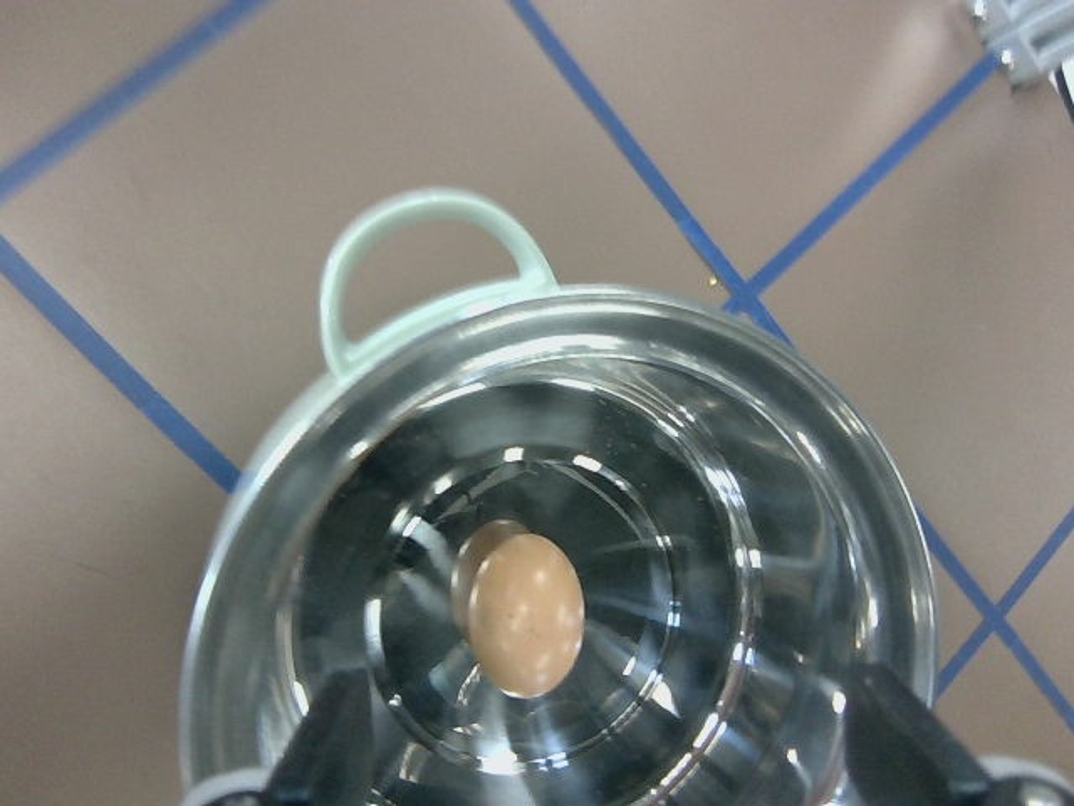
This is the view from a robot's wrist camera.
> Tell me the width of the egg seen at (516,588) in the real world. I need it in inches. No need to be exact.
2 in
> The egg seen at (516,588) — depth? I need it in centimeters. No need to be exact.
27 cm
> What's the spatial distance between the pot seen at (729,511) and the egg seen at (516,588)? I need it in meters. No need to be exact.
0.10 m
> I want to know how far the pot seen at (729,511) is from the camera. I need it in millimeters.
316 mm
